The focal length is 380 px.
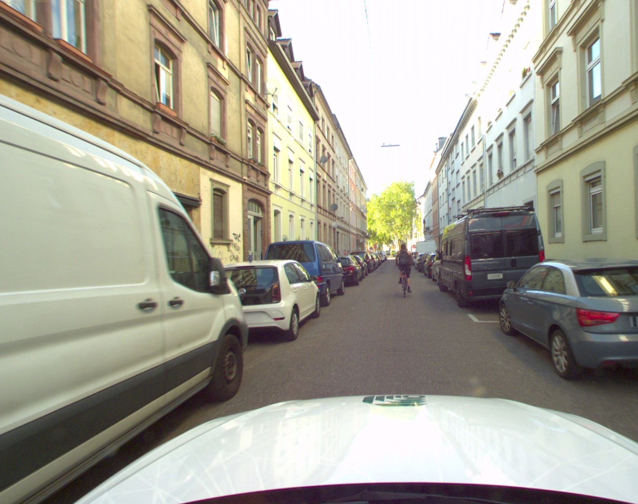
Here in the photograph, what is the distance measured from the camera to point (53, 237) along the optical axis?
240 centimetres

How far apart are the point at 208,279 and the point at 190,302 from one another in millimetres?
530

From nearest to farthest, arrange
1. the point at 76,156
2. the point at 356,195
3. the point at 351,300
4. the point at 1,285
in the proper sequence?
the point at 1,285 → the point at 76,156 → the point at 351,300 → the point at 356,195

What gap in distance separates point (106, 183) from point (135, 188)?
31cm

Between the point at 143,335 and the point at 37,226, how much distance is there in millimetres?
1057

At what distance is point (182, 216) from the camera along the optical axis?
3885 mm

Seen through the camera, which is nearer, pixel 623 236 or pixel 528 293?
pixel 528 293

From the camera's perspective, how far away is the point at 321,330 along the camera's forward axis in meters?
7.70

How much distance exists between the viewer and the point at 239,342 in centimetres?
465

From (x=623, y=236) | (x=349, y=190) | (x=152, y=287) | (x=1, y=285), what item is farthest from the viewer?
(x=349, y=190)

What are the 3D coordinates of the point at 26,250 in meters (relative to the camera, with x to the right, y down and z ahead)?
(-1.42, -0.01, 2.24)

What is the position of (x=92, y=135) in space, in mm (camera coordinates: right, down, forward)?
(-1441, -756, 2851)

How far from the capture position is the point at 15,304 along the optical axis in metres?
2.14

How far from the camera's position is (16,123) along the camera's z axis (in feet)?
7.54

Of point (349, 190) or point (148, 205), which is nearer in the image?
point (148, 205)

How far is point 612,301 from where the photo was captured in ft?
12.2

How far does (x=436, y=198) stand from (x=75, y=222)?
52.8 meters

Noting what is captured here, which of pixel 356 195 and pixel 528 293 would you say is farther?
pixel 356 195

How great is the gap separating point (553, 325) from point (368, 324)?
3.98 meters

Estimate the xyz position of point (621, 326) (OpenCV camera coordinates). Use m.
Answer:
(3.32, 0.81, 3.67)

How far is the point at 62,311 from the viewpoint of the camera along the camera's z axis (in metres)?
2.39

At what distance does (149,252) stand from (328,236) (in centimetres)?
3199

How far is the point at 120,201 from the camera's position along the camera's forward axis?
300 cm
